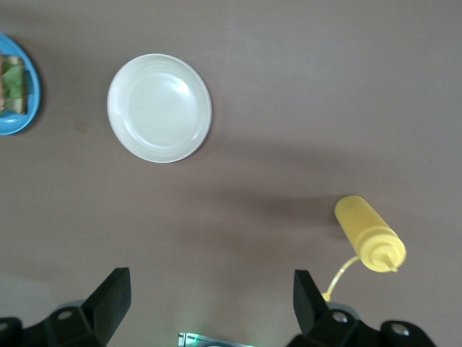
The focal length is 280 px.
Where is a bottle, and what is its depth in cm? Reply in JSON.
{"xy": [368, 234], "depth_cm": 40.4}
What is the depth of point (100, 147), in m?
0.58
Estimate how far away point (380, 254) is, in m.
0.39
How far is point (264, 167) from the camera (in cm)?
54.8
